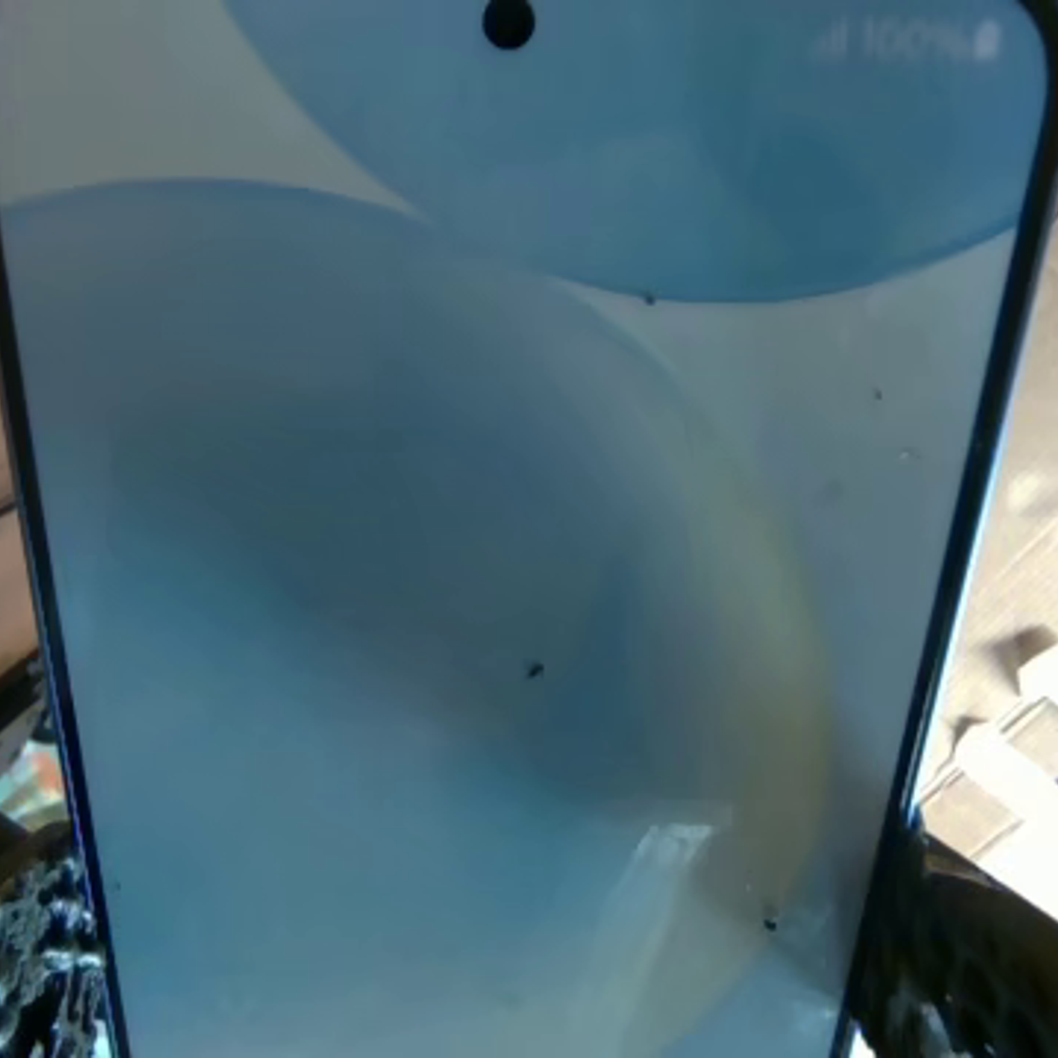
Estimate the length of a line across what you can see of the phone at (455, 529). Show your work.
Actual size ~ 7.3 cm
Edge pixels: (24, 529), (974, 529)
Size in the image = 974 - 24 = 950 px
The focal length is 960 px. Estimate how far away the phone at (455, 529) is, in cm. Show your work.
Depth = focal length * actual size / size in the image = 960 * 7.3 / 950 = 7.4 cm
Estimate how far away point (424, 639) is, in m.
0.077
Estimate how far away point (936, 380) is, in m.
0.069
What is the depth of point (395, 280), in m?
0.068
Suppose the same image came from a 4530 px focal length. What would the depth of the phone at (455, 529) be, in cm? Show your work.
Depth = focal length * actual size / size in the image = 4530 * 7.3 / 950 = 34.8 cm
